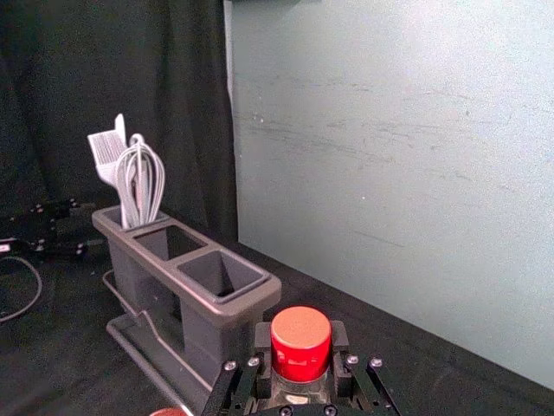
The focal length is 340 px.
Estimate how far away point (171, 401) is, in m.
0.323
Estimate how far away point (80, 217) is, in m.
0.762
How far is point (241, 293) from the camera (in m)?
0.244
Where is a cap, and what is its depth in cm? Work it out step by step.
Position in the image: (300, 340)
Edge pixels: (301, 306), (301, 383)
Apparent size = 383 - 306 = 77 px
True size ≈ 3.1 cm
Distance from the camera = focal length × true size / apparent size = 340 × 3.1 / 77 = 13.7 cm
